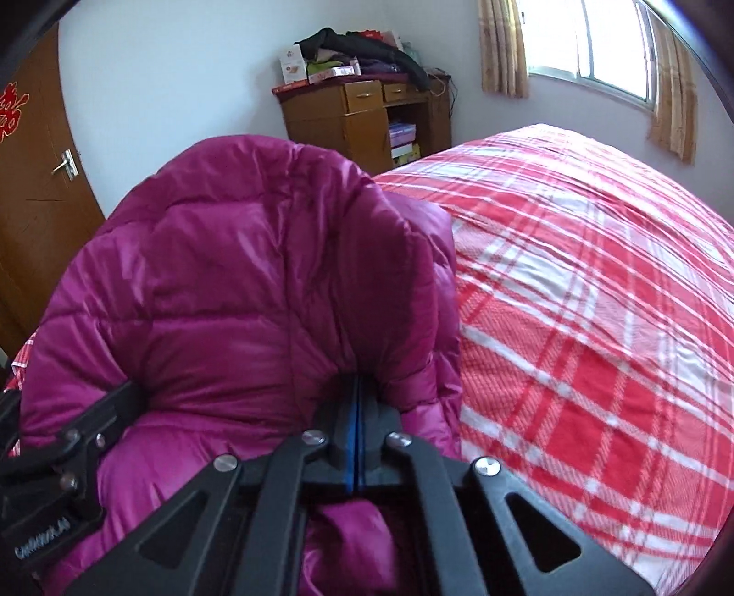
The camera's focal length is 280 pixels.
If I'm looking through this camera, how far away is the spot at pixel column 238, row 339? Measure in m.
The camera is 0.114 metres from the spot at pixel column 238, row 339.
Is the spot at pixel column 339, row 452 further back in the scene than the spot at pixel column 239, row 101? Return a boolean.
false
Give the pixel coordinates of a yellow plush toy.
The camera can't see the yellow plush toy from here.
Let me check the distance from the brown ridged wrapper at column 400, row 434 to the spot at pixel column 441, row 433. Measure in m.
The camera can't see the brown ridged wrapper from here.
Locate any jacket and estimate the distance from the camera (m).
column 229, row 274, 0.115 metres
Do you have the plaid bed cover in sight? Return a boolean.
true
